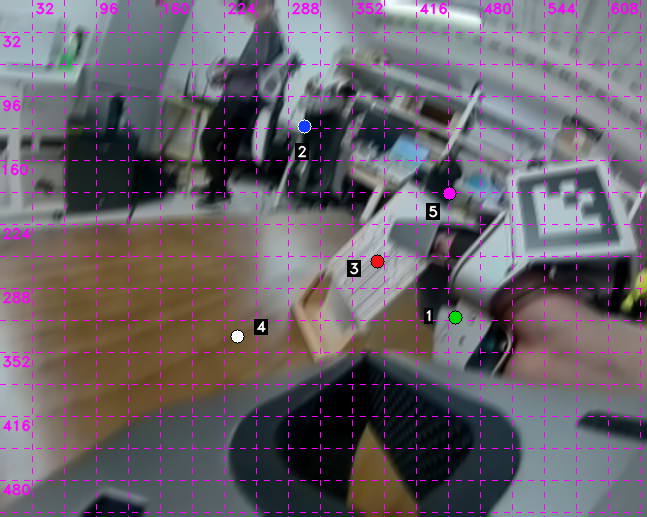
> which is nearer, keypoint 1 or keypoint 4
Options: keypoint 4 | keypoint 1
keypoint 1
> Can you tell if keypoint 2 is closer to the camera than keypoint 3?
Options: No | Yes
No
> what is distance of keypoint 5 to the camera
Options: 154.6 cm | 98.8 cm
154.6 cm
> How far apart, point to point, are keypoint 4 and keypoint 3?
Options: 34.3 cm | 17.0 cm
17.0 cm
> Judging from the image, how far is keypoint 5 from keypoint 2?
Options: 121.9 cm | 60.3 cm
121.9 cm
